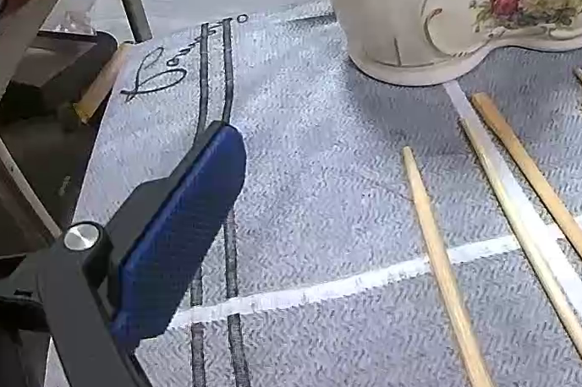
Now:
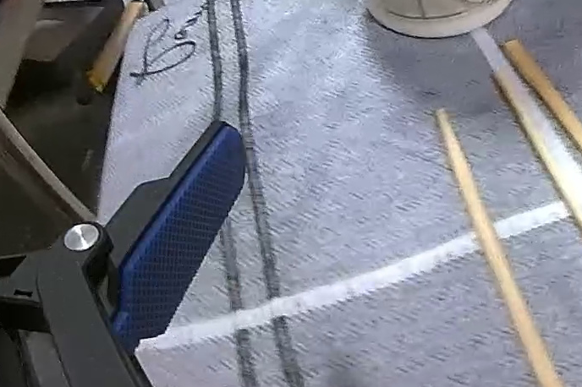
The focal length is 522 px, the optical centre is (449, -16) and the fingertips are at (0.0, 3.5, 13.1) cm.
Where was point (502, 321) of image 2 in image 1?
[446, 337]
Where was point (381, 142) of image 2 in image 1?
[349, 171]
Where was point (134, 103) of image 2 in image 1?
[122, 118]
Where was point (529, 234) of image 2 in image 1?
[479, 262]
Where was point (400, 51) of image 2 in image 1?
[376, 96]
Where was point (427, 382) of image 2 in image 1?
out of view
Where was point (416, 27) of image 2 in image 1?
[392, 74]
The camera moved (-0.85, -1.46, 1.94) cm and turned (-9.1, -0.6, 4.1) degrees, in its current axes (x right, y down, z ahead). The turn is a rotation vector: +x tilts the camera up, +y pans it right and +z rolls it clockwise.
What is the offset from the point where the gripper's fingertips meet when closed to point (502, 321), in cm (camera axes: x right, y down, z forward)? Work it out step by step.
Same point in image 1: (446, 337)
Lens distortion: significant, but it mostly cancels in the depth
Corrected for the turn = (446, 337) rotated by (9.1, 0.6, -4.1) degrees = (472, 226)
Disparity in y = 226 - 321 = -95 px
Pixels from centre = 226 - (-16) = 242 px
Depth = (focal length * move down - pixels from centre * move ahead) / disparity = (522 * (-1.46) - 242 * 1.94) / (-95) = (-762.12 - 469.48) / (-95) = -1231.6 / (-95) = 13.0 cm
Right of the camera: about 1.5 cm
Down from the camera: about 10.0 cm
Offset = (right, down, depth) - fingertips = (1.5, 10.0, 13.0) - (0.0, 3.5, 13.1) = (1.5, 6.5, -0.1) cm
Between the fingers? no
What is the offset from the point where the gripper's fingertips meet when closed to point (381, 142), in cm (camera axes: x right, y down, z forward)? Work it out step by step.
Same point in image 1: (349, 171)
Lens distortion: too large to triangulate
Depth: about 19.9 cm
Right of the camera: about -2.7 cm
Down from the camera: about 6.3 cm
Offset = (right, down, depth) - fingertips = (-2.7, 6.3, 19.9) - (0.0, 3.5, 13.1) = (-2.7, 2.8, 6.8) cm
Between the fingers? no
